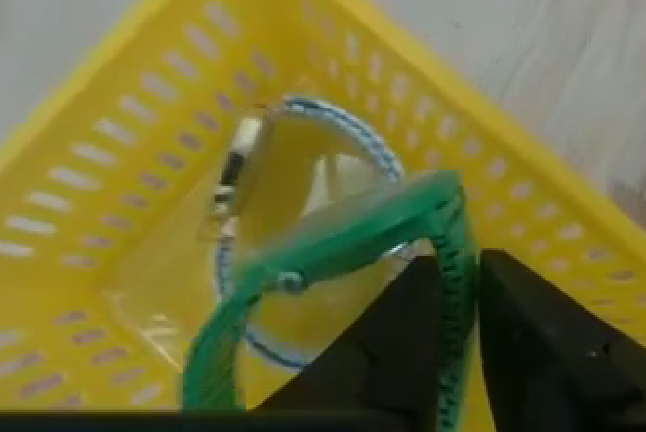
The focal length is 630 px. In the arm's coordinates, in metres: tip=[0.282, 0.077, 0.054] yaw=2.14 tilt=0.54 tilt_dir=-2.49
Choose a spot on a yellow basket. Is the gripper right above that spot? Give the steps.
Yellow basket: pixel (32, 241)
Spot straight below the gripper: (456, 282)
Offset right in the image: about -0.098 m
Offset up in the image: about 0.009 m
Image right, in the arm's axes = (cos(yaw), sin(yaw)) = (cos(2.14), sin(2.14)) = (-0.539, 0.842)
Image up, in the arm's axes = (-sin(yaw), cos(yaw)) = (-0.842, -0.539)
Move = offset right * image right + offset up * image up = -0.098 * (-0.539, 0.842) + 0.009 * (-0.842, -0.539) = (0.045, -0.087) m
Goal = tip + move = (0.282, 0.077) + (0.045, -0.087) = (0.327, -0.010) m
Distance to move = sqrt(0.045^2 + (-0.087)^2) = 0.098 m
Lined up (within 0.02 m)? 0.098 >= 0.02, so no
